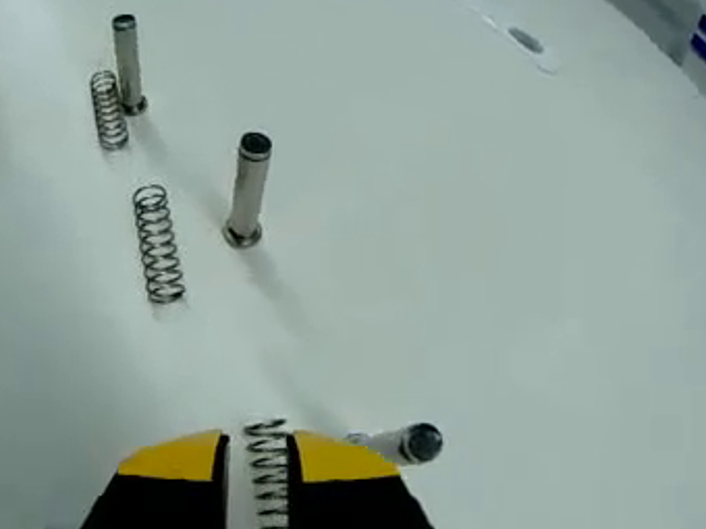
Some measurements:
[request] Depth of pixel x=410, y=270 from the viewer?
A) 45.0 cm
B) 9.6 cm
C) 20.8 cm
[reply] C) 20.8 cm
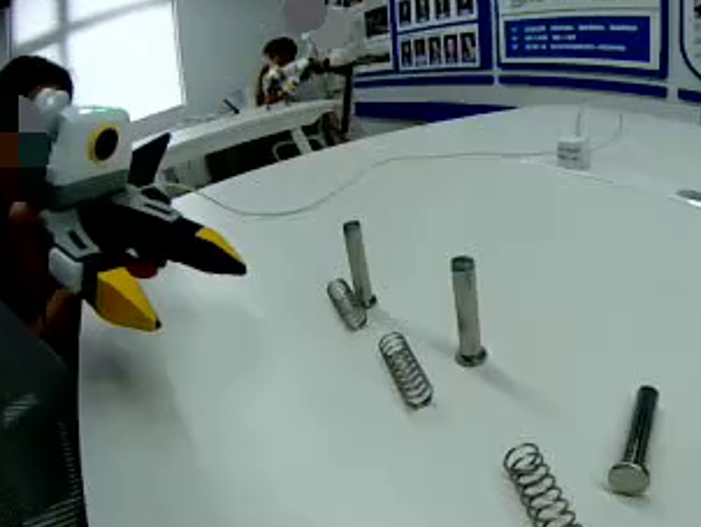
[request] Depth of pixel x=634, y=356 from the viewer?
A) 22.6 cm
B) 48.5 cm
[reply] A) 22.6 cm
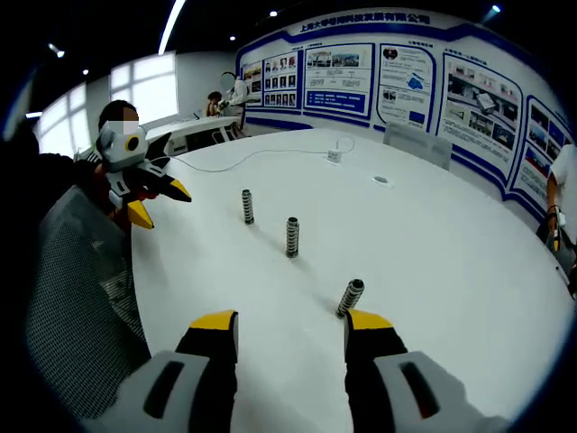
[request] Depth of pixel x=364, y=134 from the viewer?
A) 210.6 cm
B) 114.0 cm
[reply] A) 210.6 cm
